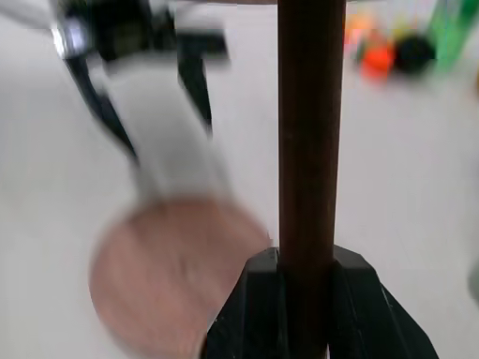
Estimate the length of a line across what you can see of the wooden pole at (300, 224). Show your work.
Actual size ≈ 1.2 cm
Edge pixels: (279, 224), (334, 224)
Size in pixels = 334 - 279 = 55 px
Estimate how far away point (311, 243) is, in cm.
7.9
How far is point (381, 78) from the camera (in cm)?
48.8
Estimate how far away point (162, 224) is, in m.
0.30
